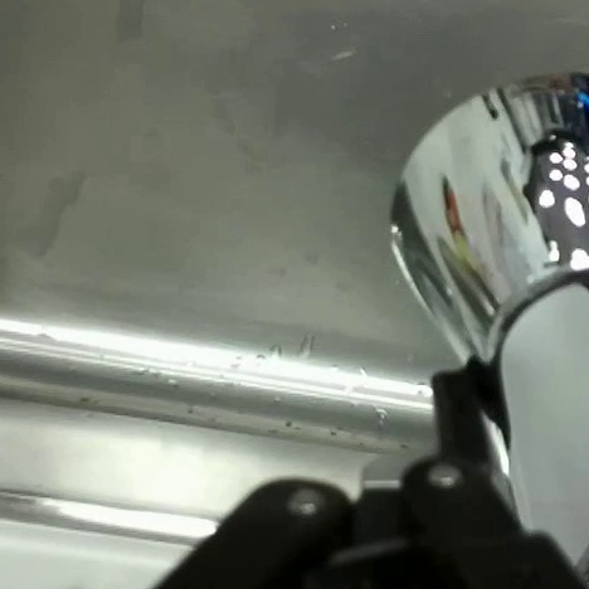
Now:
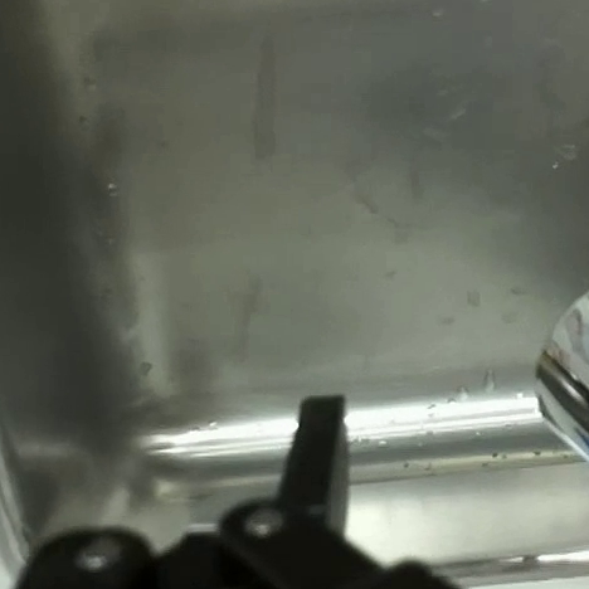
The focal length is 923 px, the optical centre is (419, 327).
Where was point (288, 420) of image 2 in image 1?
[77, 331]
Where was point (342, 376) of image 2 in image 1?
[150, 299]
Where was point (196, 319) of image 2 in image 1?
[4, 194]
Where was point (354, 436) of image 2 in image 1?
[145, 365]
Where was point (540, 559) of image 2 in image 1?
hidden
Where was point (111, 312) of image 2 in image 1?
out of view
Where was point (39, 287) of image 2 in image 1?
out of view
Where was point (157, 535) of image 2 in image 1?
out of view
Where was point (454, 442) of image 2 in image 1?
[251, 400]
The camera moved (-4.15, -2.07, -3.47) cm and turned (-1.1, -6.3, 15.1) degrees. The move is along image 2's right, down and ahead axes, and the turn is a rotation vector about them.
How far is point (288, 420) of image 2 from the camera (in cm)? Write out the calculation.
Same point in image 1: (77, 331)
Lens distortion: small
Corrected for the turn = (77, 331) rotated by (1.1, 6.3, -15.1) degrees = (197, 387)
Parallax in x = 197 - 288 = -91 px
Pixels from centre = 197 - 419 = -222 px
Depth = (focal length * move right - pixels from centre * move ahead) / parallax = (923 * (-4.15) - (-222) * (-3.47)) / (-91) = (-3830.45 - 770.34) / (-91) = -4600.79 / (-91) = 50.6 cm
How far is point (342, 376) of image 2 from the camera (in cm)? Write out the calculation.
Same point in image 1: (150, 299)
Lens distortion: small
Corrected for the turn = (150, 299) rotated by (1.1, 6.3, -15.1) degrees = (256, 339)
Parallax in x = 256 - 342 = -86 px
Pixels from centre = 256 - 419 = -163 px
Depth = (focal length * move right - pixels from centre * move ahead) / parallax = (923 * (-4.15) - (-163) * (-3.47)) / (-86) = (-3830.45 - 565.61) / (-86) = -4396.06 / (-86) = 51.1 cm
